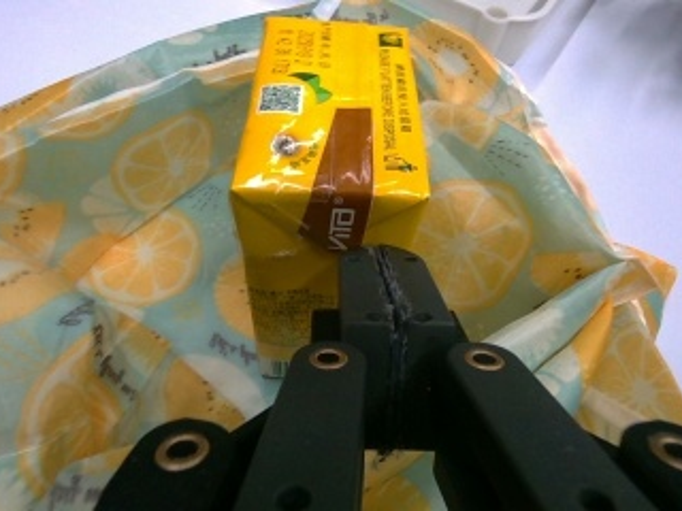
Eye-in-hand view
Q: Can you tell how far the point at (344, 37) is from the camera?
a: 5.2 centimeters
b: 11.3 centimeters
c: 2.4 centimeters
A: b
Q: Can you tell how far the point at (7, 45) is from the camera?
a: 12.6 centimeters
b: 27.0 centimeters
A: b
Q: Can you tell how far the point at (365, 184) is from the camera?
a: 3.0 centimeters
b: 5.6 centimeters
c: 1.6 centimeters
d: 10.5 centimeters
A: d
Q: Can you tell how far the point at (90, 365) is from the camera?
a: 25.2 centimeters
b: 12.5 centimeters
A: b
